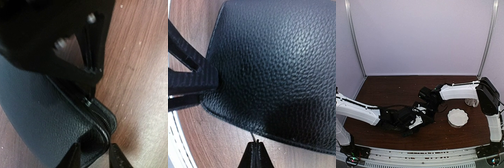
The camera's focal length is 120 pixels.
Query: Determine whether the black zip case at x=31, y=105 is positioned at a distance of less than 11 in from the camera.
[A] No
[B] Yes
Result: B
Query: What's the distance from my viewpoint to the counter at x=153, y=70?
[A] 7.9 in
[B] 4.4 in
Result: B
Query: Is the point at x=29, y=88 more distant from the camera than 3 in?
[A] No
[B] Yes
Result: B
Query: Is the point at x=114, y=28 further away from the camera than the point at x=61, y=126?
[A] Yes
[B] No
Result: A
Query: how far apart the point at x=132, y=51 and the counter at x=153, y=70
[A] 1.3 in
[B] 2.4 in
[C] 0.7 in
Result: A
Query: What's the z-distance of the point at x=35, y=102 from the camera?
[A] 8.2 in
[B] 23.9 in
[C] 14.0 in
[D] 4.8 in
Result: D
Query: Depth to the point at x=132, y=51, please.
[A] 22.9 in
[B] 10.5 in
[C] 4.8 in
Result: C
